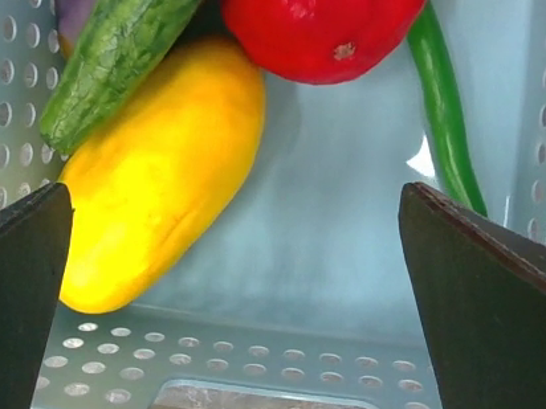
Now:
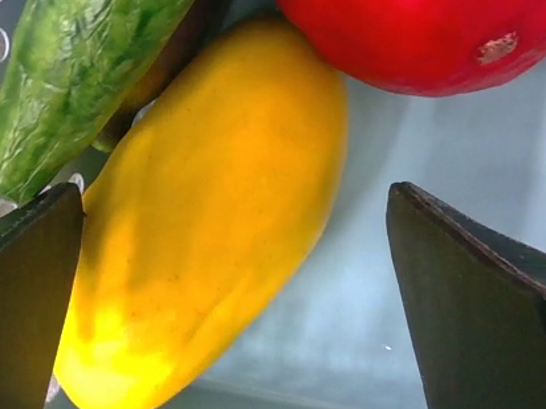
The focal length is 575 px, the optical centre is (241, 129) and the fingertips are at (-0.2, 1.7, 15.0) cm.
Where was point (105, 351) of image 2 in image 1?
[103, 247]
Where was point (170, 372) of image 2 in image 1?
[144, 269]
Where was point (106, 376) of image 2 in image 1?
[97, 270]
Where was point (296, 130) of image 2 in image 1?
[235, 103]
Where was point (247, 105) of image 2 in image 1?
[204, 86]
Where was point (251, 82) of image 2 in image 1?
[208, 73]
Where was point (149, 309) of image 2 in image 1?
[143, 214]
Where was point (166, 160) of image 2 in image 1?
[156, 122]
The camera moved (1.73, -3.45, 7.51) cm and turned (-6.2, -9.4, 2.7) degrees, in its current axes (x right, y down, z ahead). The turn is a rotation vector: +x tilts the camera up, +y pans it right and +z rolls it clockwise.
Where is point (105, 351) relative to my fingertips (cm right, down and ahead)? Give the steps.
Same point in image 1: (103, 247)
Lens distortion: small
Without the rotation = (103, 247) rotated by (6.2, 9.4, -2.7) degrees = (205, 185)
Shift in y = 185 - 351 = -166 px
Pixels from centre = 185 - 129 = 56 px
Depth = (focal length × move down - pixels from centre × move ahead) / shift = (575 × (-3.45) - 56 × 7.51) / (-166) = (-1983.75 - 420.56) / (-166) = -2404.31 / (-166) = 14.5 cm
Right of the camera = (x - centre x) × depth / focal length = (105 - 241) × 14.5 / 575 = -3.4 cm
Down from the camera = (y - centre y) × depth / focal length = (351 - 129) × 14.5 / 575 = 5.6 cm
Offset = (right, down, depth) - fingertips = (-3.4, 5.6, 14.5) - (-0.2, 1.7, 15.0) = (-3.2, 3.9, -0.5) cm
If I closed now, would that point be between the fingertips? no
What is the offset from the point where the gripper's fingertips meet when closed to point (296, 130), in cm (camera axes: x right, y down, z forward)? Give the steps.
Same point in image 1: (235, 103)
Lens distortion: small
Without the rotation = (235, 103) rotated by (6.2, 9.4, -2.7) degrees = (328, 37)
Shift in y = 37 - 130 = -93 px
Pixels from centre = 37 - 129 = -92 px
Depth = (focal length × move down - pixels from centre × move ahead) / shift = (575 × (-3.45) - (-92) × 7.51) / (-93) = (-1983.75 - (-690.92)) / (-93) = -1292.83 / (-93) = 13.9 cm
Right of the camera = (x - centre x) × depth / focal length = (296 - 241) × 13.9 / 575 = 1.3 cm
Down from the camera = (y - centre y) × depth / focal length = (130 - 129) × 13.9 / 575 = 0.0 cm
Offset = (right, down, depth) - fingertips = (1.3, 0.0, 13.9) - (-0.2, 1.7, 15.0) = (1.5, -1.7, -1.1) cm
If I closed now, would that point be between the fingertips? no
